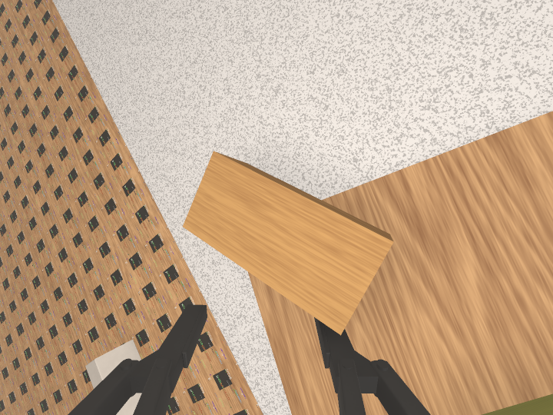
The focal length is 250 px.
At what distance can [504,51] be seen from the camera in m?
0.131

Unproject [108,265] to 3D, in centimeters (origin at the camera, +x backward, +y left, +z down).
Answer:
(-158.4, 106.1, 36.7)

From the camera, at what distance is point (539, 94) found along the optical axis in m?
0.126

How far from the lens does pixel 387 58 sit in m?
0.153

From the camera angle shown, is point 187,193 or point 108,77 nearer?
point 187,193

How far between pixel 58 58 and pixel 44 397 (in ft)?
8.094

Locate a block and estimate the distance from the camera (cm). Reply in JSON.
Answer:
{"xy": [287, 238], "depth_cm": 13.1}

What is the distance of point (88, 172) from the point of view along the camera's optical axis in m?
1.672

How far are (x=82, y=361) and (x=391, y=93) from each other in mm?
2313

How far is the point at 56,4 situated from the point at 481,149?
0.440 m

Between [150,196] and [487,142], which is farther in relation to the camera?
[150,196]

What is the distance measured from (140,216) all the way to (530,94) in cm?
165.3

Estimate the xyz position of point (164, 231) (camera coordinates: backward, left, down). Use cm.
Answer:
(-141.0, 62.9, 13.6)

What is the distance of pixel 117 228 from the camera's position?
5.107 feet

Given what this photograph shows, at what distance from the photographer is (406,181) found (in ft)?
0.480

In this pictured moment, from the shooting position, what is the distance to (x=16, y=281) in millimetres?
1995

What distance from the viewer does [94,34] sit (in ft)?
0.850

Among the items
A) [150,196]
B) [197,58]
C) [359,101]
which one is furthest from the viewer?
[150,196]
